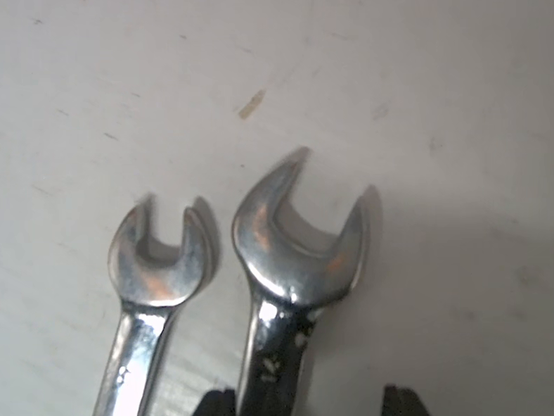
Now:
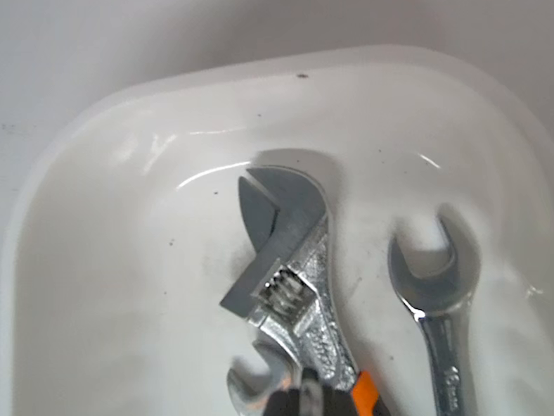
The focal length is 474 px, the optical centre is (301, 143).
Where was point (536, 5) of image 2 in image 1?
out of view
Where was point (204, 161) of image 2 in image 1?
out of view
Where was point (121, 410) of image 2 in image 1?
out of view
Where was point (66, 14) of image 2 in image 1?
out of view
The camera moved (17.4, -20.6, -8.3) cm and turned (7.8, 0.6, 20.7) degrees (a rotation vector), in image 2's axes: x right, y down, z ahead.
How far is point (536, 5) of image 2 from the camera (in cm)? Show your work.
Same point in image 1: out of view, so can't triangulate
Depth by eye ≈ 19.2 cm
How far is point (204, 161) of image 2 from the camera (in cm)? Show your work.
Same point in image 1: out of view, so can't triangulate
Depth by eye ≈ 20.0 cm
